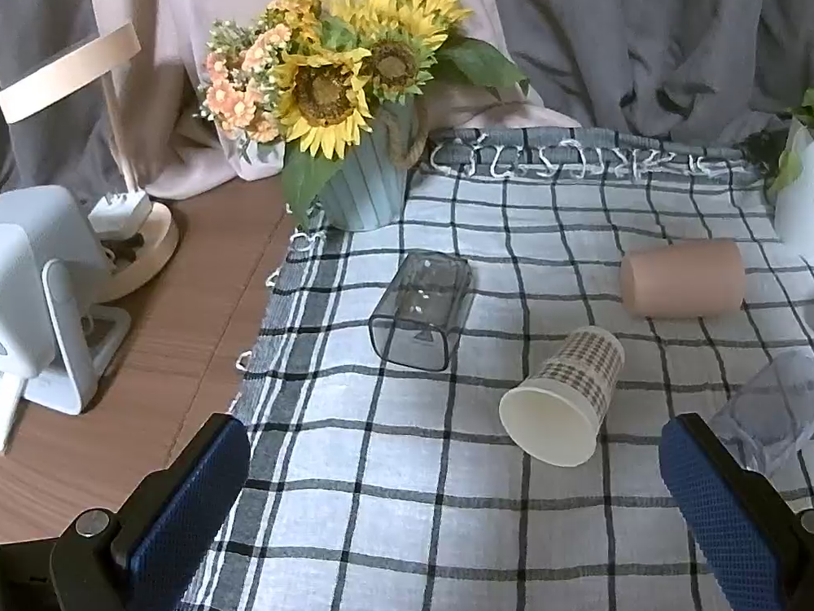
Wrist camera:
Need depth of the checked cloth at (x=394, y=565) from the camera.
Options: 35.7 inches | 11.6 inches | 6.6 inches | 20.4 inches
11.6 inches
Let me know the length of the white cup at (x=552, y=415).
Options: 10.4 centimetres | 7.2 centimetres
10.4 centimetres
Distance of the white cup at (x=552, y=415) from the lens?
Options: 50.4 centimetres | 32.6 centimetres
32.6 centimetres
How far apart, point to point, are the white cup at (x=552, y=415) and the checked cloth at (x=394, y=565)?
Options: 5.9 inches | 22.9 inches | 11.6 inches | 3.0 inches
5.9 inches
